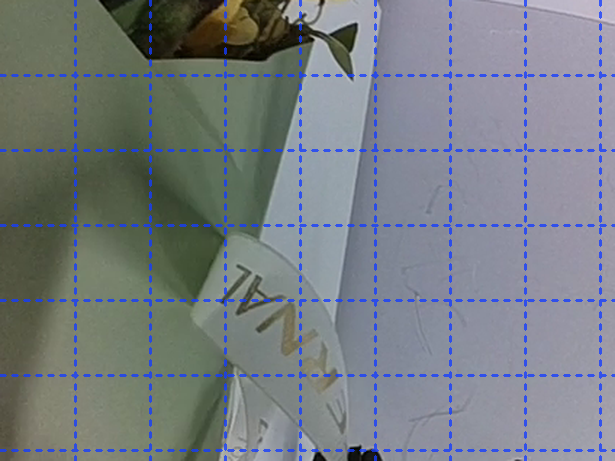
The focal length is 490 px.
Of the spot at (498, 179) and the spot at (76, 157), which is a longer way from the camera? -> spot at (498, 179)
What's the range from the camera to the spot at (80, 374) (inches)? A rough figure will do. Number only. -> 5
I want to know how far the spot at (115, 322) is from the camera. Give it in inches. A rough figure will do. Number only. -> 5
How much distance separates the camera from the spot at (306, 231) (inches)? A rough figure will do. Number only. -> 19
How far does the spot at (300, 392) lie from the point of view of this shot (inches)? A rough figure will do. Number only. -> 3
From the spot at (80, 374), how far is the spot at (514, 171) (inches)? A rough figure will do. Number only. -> 26
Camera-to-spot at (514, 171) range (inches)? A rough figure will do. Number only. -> 26
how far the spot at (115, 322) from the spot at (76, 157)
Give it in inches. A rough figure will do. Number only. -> 2
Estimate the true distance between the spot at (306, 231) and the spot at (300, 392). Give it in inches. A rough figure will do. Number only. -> 16
